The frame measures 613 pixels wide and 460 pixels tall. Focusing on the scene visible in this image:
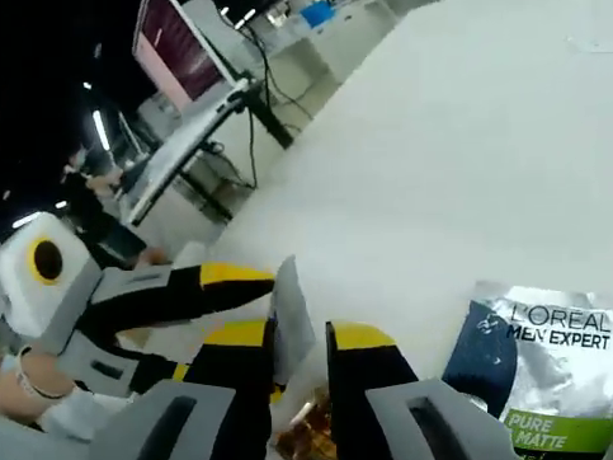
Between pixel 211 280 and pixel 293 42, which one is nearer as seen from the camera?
pixel 211 280

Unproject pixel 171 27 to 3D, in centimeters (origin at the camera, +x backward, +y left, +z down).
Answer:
(-29.2, 21.2, -31.0)

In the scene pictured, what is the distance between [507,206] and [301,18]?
3.08m

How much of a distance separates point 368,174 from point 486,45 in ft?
1.00

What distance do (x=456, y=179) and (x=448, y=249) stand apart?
0.06m

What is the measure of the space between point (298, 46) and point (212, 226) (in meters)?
2.58

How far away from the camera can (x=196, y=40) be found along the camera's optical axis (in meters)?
0.29

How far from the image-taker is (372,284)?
184mm

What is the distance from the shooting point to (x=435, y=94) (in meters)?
0.27

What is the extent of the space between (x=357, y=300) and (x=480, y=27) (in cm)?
51.7

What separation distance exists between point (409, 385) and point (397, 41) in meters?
0.67

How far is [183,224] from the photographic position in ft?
5.34

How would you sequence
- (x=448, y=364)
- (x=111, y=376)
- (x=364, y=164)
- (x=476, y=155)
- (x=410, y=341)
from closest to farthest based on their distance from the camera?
1. (x=111, y=376)
2. (x=448, y=364)
3. (x=410, y=341)
4. (x=476, y=155)
5. (x=364, y=164)

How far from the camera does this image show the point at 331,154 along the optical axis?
33.2 cm

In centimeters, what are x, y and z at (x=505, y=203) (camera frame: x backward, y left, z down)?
(-14.7, -13.7, -1.4)

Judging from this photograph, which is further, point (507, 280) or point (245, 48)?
point (245, 48)

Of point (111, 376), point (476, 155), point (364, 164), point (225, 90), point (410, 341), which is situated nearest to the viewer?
point (111, 376)

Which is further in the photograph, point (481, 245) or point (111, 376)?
point (481, 245)

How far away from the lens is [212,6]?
3.14 meters

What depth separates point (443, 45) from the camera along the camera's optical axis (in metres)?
0.35

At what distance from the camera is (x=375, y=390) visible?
70mm

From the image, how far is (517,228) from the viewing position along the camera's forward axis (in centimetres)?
13.3

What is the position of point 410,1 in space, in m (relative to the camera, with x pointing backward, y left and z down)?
(-1.150, -0.681, -1.415)
